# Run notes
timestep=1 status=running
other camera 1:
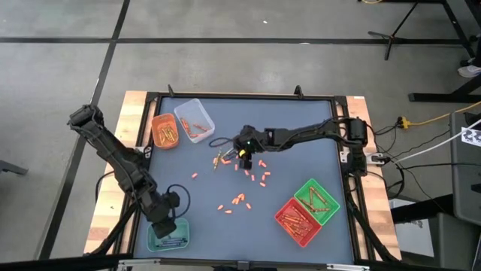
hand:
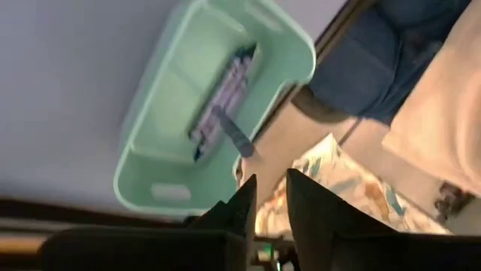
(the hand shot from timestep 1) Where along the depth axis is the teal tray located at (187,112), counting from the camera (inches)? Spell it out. Eight inches.
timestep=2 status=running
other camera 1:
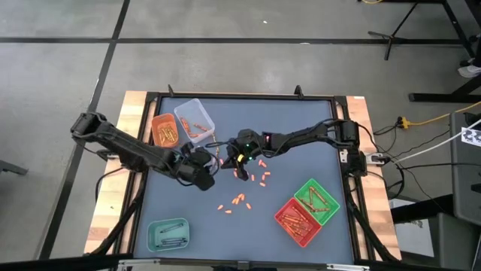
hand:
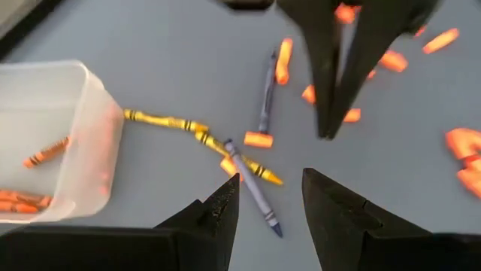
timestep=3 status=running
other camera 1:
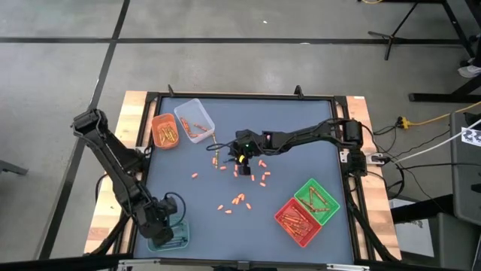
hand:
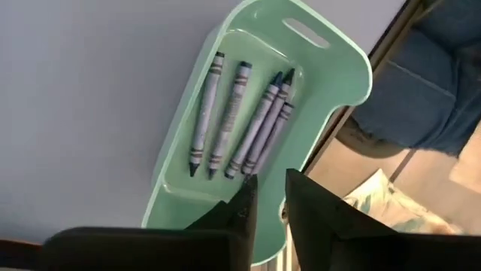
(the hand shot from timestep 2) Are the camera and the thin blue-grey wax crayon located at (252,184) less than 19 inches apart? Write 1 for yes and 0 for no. 1
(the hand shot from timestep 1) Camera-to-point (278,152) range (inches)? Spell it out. Sixty-eight inches.
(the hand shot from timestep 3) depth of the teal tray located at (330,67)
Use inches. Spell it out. Six inches.
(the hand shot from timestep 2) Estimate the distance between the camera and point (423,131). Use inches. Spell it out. Nine inches.
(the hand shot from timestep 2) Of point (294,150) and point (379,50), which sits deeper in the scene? Point (294,150).
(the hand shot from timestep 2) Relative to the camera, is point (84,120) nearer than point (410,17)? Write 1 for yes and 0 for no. 0
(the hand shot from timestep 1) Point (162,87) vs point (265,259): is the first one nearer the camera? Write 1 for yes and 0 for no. 1
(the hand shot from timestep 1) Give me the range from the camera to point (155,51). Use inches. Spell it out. Six inches.
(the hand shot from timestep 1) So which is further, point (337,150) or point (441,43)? Point (337,150).
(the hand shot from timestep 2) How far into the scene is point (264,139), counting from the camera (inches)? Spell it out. Nine inches.
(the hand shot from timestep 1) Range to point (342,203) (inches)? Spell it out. Three inches.
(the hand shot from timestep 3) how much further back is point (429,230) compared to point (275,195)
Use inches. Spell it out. Fifty-one inches.
